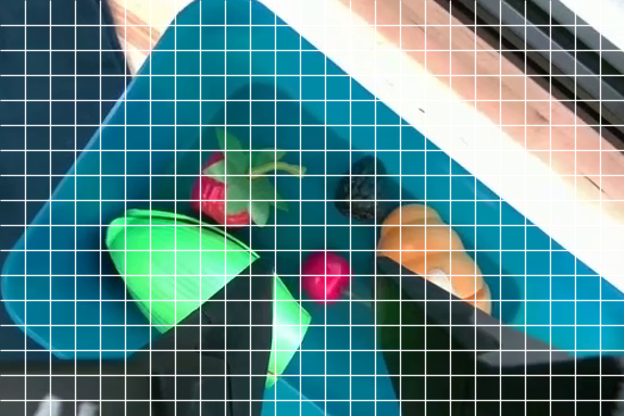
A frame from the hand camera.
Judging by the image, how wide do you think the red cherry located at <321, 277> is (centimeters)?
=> 2.3 cm
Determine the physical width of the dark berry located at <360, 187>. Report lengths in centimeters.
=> 1.9 cm
